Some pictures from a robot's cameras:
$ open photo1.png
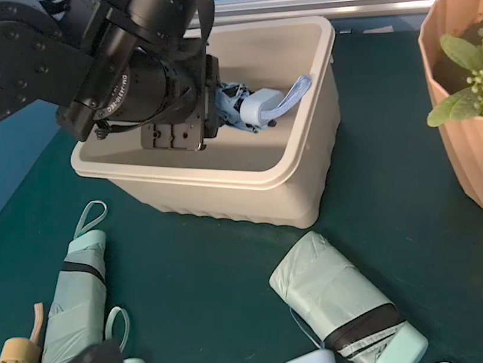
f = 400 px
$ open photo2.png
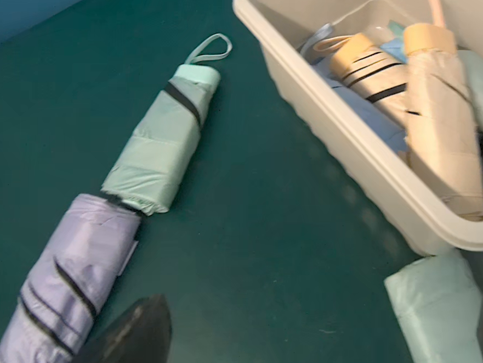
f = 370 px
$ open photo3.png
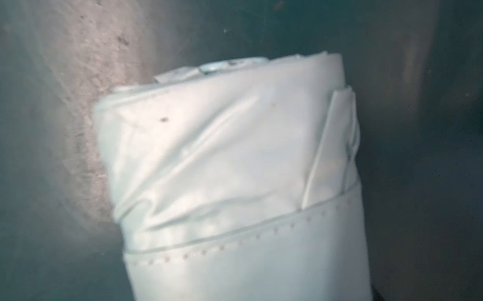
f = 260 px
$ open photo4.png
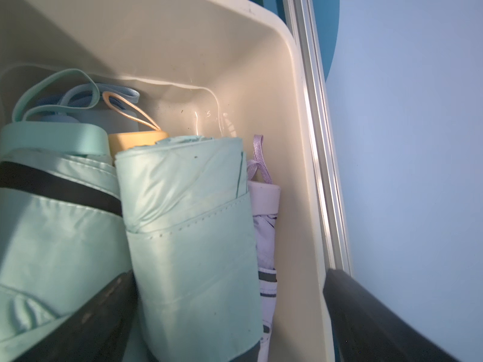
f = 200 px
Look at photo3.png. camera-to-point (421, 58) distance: 11.6 centimeters
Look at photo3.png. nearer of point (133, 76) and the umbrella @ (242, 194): the umbrella @ (242, 194)
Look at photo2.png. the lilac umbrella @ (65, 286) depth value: 36.7 centimeters
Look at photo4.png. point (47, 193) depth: 8.4 centimeters
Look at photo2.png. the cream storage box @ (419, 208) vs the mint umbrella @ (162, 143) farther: the mint umbrella
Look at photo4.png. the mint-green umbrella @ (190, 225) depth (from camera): 8.6 centimeters
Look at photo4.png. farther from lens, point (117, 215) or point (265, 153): point (265, 153)
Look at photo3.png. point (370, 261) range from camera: 13.2 centimeters
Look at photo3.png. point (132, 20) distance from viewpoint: 11.1 centimeters
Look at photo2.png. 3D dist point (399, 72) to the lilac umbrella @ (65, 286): 35.3 centimeters
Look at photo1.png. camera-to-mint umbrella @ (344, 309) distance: 38.1 centimeters
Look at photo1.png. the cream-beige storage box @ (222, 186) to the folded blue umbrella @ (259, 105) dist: 8.2 centimeters
